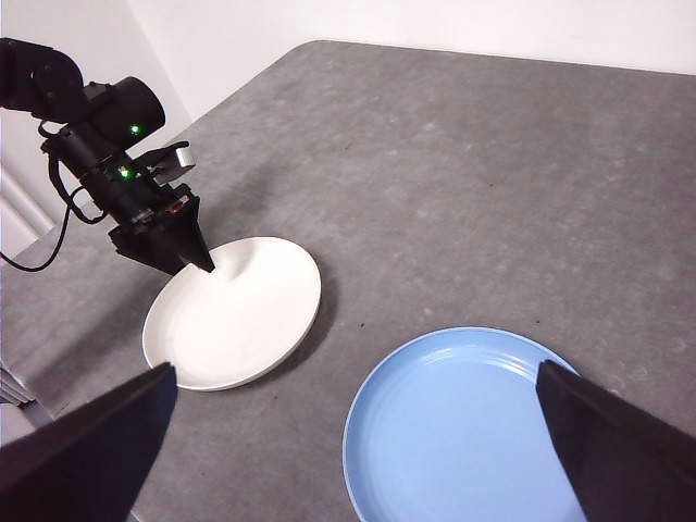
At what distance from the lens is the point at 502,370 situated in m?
0.422

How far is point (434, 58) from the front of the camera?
82.6 centimetres

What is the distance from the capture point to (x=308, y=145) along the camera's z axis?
74.1 centimetres

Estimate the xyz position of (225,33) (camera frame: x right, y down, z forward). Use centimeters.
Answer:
(-30.6, -52.8, 115.0)

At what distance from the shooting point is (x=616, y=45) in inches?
26.50

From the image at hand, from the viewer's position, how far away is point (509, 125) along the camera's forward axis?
656 millimetres

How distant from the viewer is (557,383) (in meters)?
0.110

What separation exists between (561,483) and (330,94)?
674 millimetres

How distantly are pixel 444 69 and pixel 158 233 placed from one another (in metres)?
0.534

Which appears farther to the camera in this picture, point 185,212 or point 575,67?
point 575,67

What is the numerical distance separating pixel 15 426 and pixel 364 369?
0.378 meters

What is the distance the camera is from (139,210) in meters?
0.483

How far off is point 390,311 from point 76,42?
3.947 ft

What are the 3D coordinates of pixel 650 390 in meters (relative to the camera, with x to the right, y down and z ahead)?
(0.232, 0.104, 0.388)

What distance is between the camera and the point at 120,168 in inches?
18.41

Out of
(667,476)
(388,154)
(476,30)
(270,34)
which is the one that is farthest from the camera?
(270,34)

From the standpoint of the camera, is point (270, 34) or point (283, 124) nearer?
point (283, 124)
